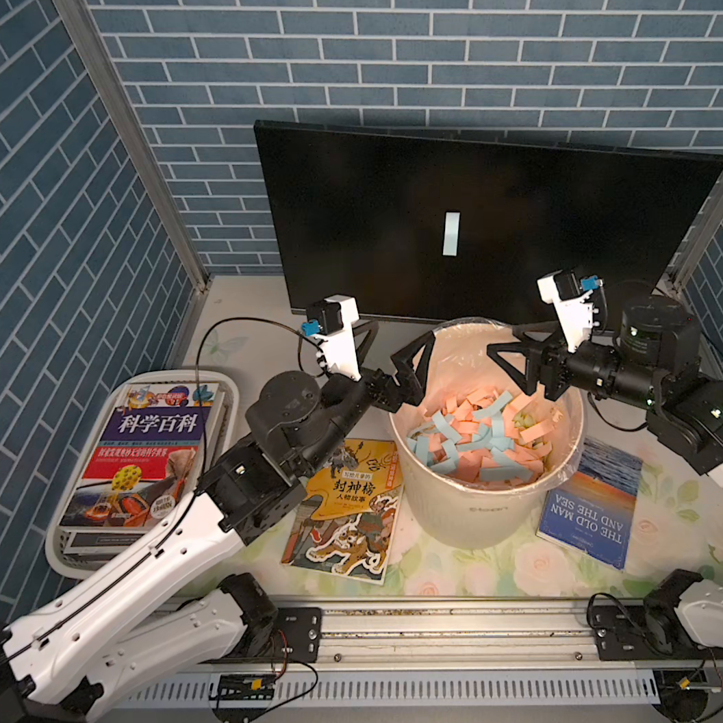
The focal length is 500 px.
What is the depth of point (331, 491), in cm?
88.0
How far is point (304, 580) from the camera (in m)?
0.800
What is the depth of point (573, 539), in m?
0.828
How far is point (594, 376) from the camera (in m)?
0.560
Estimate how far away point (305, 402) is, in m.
0.466
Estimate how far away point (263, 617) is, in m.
0.647
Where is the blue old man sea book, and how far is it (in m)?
(589, 508), 0.862 m
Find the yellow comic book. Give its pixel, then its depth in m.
(344, 526), 0.838 m
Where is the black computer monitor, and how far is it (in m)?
(422, 226), 0.745 m
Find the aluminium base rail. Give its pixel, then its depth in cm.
(534, 648), 74.4 cm
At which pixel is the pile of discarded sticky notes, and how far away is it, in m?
(484, 437), 0.804 m
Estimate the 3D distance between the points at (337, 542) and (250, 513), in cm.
39.5
